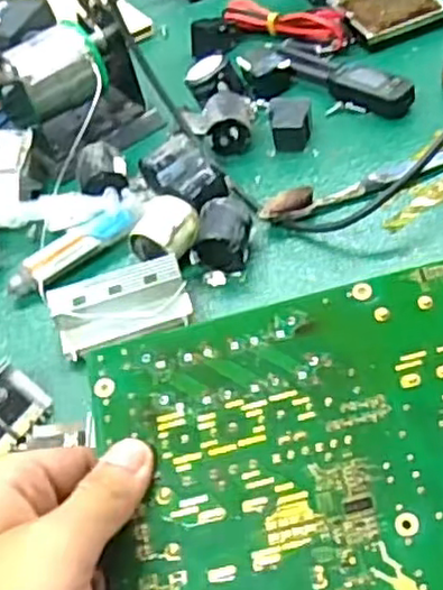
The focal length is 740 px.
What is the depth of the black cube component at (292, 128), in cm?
48.9
